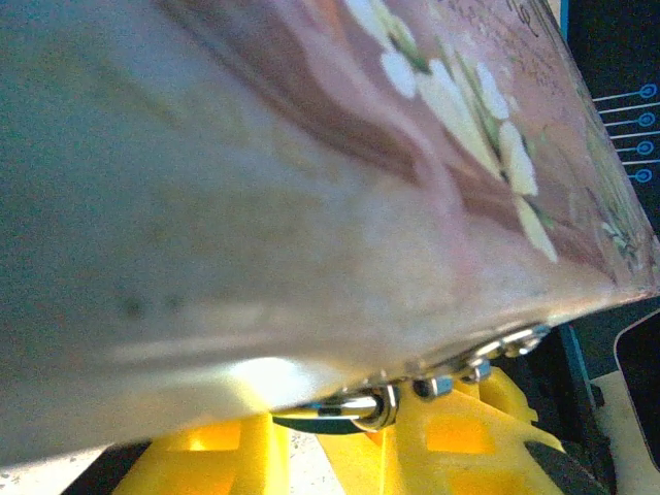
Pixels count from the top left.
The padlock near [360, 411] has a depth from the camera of 7.5 centimeters.
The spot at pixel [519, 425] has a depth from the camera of 6.6 centimeters.
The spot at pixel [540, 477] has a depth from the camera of 5.3 centimeters.
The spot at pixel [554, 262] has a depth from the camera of 8.7 centimeters.
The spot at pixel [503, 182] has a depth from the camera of 8.3 centimeters.
